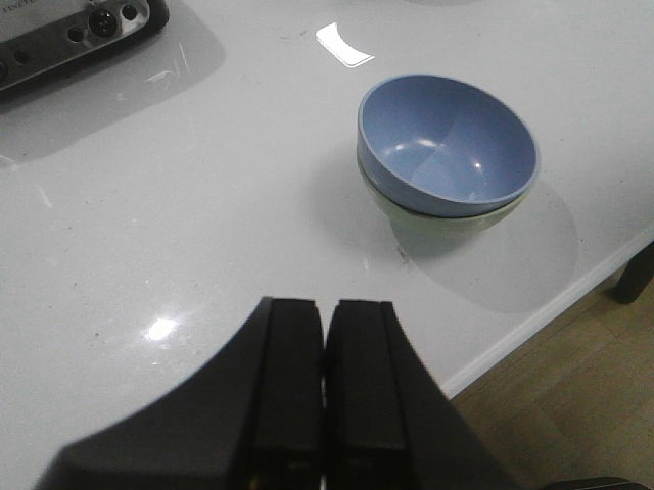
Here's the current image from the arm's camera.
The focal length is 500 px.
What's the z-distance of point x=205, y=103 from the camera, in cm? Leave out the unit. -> 51.3
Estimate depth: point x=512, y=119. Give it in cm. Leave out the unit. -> 38.9
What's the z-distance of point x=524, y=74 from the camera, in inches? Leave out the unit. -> 19.7
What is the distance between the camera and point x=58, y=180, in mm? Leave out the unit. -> 466
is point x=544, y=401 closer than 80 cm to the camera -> No
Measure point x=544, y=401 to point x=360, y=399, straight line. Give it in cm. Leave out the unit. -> 113.8
